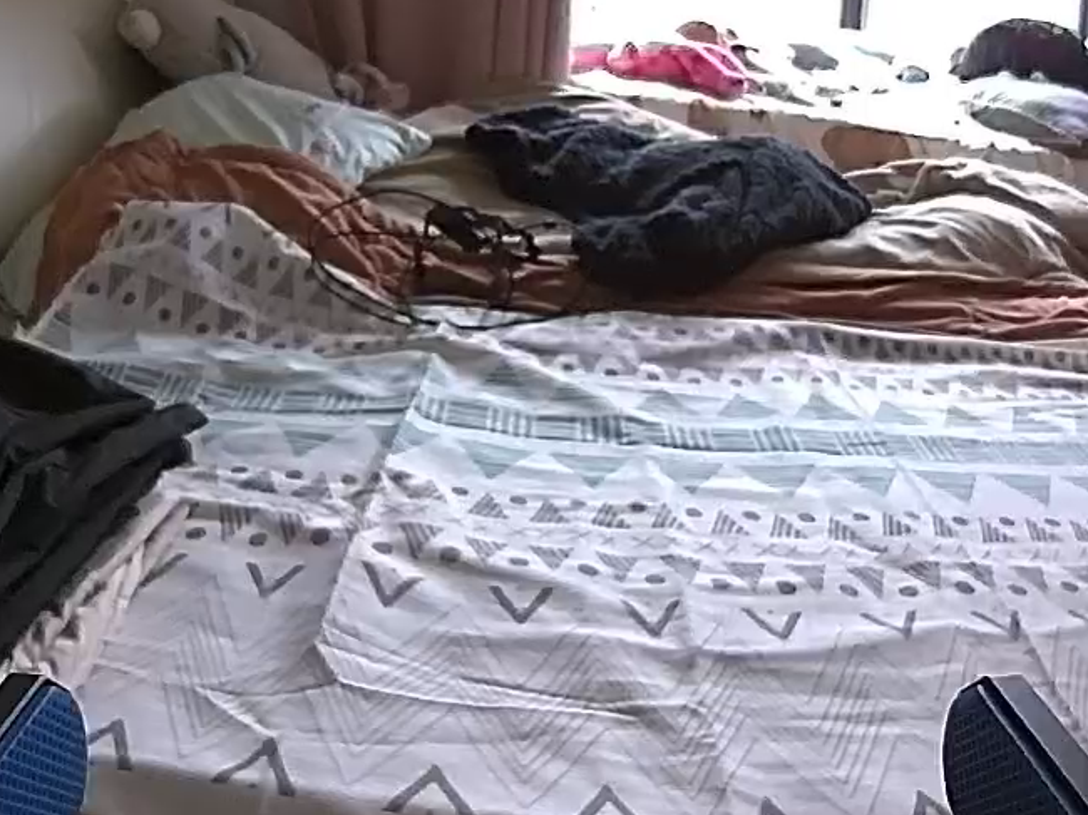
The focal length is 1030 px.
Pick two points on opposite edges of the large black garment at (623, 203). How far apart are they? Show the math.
True size ≈ 48.5 cm
Edges: (505, 184), (829, 237)
Size in pixels = √((829 - 505)² + (237 - 184)²) = 328 px
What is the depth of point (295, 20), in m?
1.935
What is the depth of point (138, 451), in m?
0.592
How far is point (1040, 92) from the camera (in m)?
1.980
